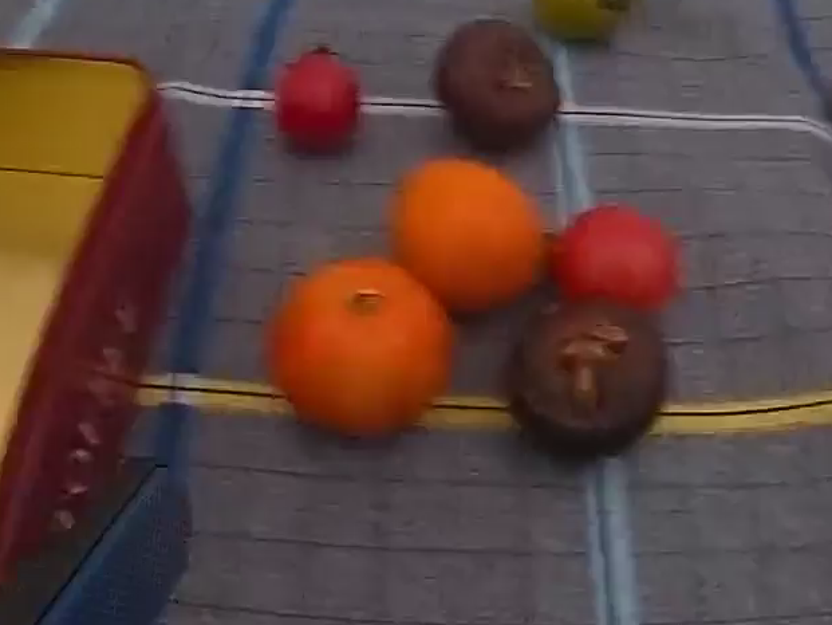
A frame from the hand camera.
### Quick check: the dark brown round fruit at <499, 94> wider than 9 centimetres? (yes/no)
No.

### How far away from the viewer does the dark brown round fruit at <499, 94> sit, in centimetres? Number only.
26.3

